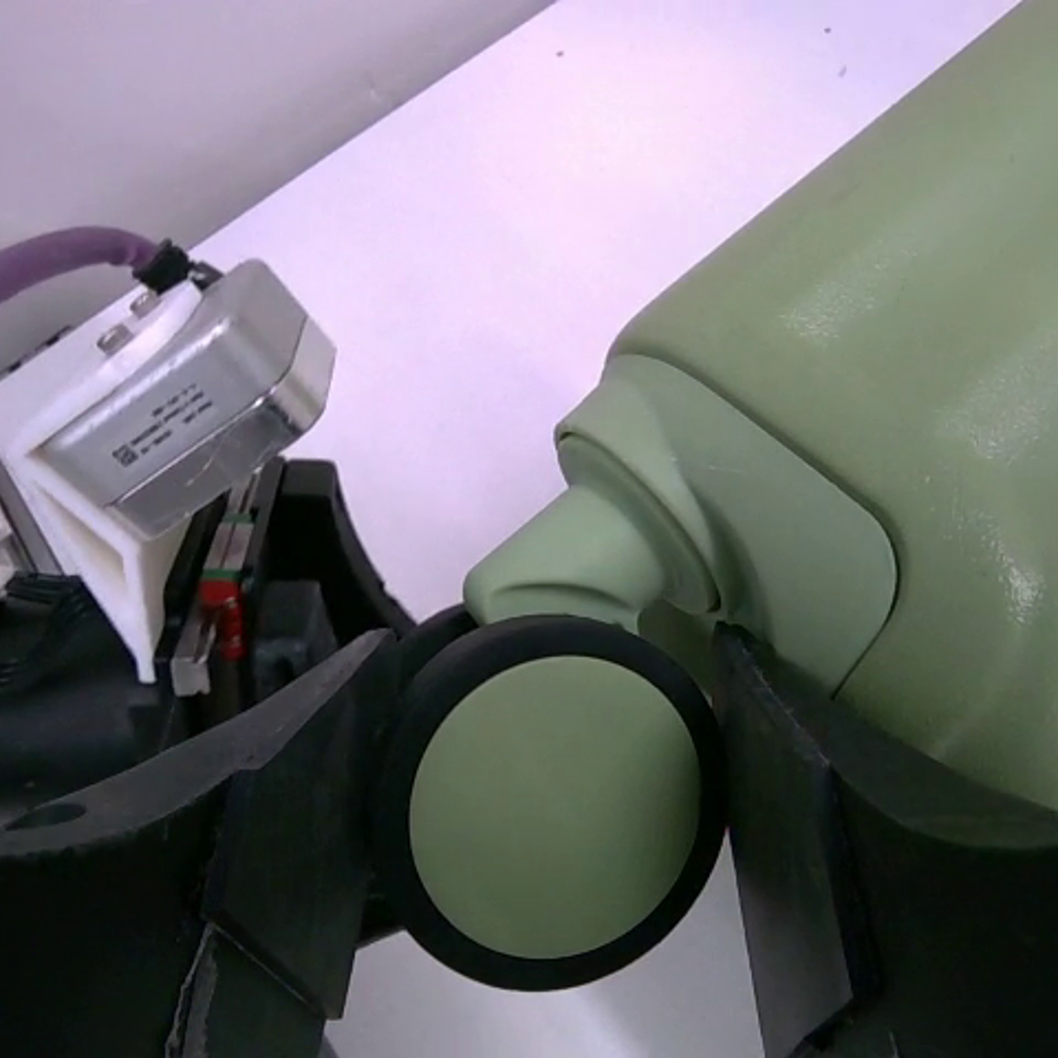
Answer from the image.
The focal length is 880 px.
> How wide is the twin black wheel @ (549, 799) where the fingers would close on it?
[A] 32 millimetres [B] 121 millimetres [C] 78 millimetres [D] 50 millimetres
[D] 50 millimetres
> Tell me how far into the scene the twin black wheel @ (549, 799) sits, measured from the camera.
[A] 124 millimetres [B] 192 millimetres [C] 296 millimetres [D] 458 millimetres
[A] 124 millimetres
